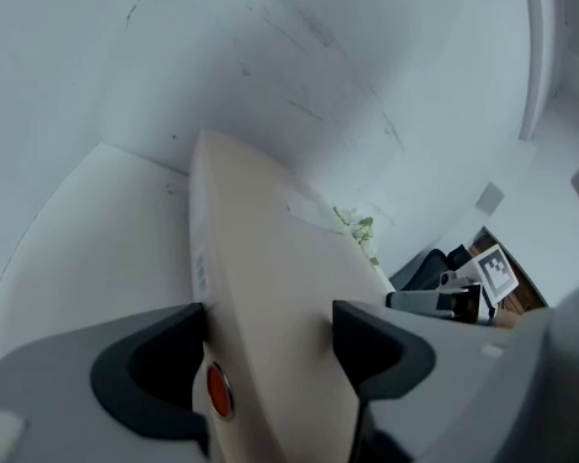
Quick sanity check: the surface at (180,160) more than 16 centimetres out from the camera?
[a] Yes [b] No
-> [a]
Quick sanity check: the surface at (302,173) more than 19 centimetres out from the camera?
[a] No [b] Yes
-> [b]
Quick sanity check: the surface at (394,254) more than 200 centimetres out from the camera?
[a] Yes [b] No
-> [b]
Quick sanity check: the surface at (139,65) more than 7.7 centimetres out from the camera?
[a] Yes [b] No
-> [a]
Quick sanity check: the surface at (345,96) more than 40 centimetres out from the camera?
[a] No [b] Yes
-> [a]
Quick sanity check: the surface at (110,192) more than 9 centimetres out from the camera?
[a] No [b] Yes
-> [b]
